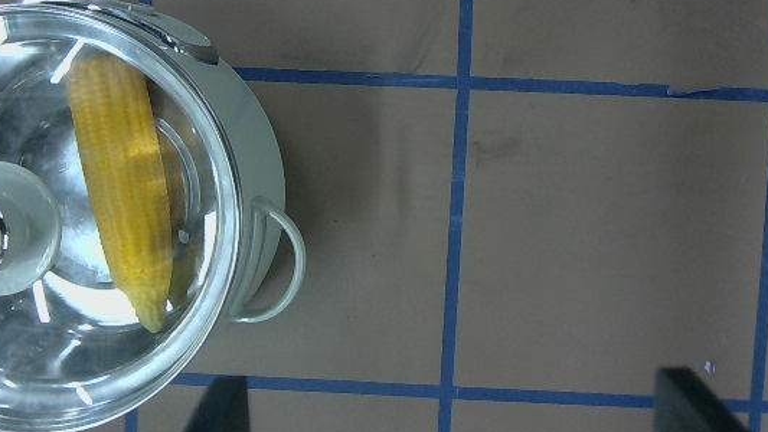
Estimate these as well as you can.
Prompt: How far should the hand move laterally to line up with the corn @ (126, 183), in inches? Round it. Say it as you would aloud.
Response: Seven inches to the left

Prompt: Is the lid @ (19, 356) leftward or rightward of the gripper?
Response: Left

Prompt: I'd like the distance from the camera to the lid @ (19, 356). Answer in inches. Round it. Say it as you would aloud.
Response: Sixteen inches

Prompt: Estimate how much forward motion is left before the fingertips draw even with the corn @ (126, 183). Answer in inches. Round it. Say it as you would aloud.
Response: Ten inches

